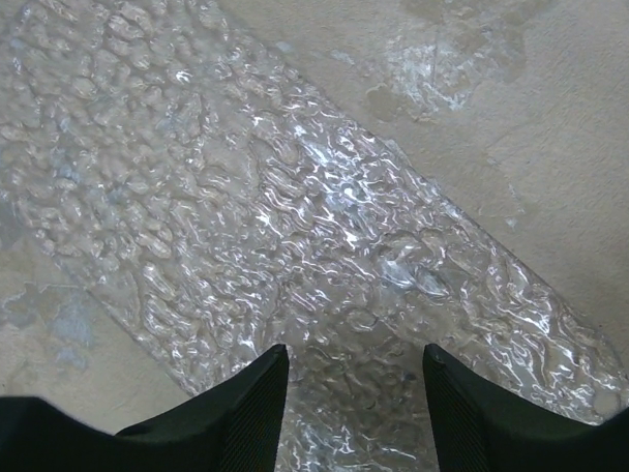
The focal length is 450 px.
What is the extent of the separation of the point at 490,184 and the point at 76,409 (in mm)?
183

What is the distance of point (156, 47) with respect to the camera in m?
0.181

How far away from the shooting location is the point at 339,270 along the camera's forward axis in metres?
0.162

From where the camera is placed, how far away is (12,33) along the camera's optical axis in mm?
197

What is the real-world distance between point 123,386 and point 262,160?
0.341 ft

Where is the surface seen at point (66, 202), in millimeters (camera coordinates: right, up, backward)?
(-99, 13, -190)

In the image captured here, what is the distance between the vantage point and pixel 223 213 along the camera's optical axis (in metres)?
0.173

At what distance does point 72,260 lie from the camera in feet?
0.622

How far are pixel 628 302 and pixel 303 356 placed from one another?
0.371 ft

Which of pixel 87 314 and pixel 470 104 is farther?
pixel 87 314

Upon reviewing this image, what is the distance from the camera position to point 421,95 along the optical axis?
0.509 ft

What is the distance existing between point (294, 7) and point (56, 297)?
147mm

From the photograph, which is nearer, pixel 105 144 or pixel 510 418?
pixel 510 418

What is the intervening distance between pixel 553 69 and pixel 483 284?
77 mm

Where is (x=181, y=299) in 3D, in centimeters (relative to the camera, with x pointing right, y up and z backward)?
(-5.0, -2.4, -17.7)

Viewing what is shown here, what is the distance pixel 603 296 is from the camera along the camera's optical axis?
139 mm

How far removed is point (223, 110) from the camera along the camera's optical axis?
0.570 feet

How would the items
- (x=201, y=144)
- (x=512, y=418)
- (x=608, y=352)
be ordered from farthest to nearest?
(x=201, y=144) > (x=608, y=352) > (x=512, y=418)

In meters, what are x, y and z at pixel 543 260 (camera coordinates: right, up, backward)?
(0.078, -0.008, -0.144)

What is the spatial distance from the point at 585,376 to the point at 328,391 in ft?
0.290

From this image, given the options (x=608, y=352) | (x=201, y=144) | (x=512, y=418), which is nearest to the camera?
(x=512, y=418)

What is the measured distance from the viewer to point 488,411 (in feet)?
0.259
